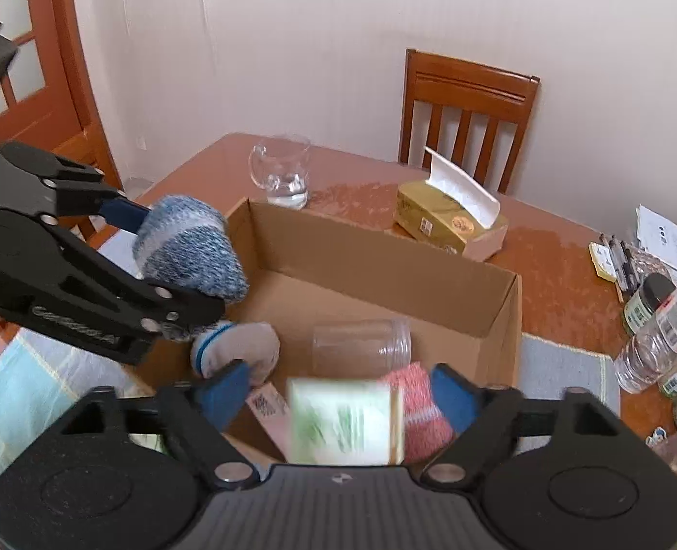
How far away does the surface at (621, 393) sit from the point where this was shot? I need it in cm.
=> 31.4
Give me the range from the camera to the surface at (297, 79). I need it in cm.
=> 109.8
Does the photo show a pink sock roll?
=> yes
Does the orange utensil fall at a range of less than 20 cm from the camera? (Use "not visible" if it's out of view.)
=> not visible
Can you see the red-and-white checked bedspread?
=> no
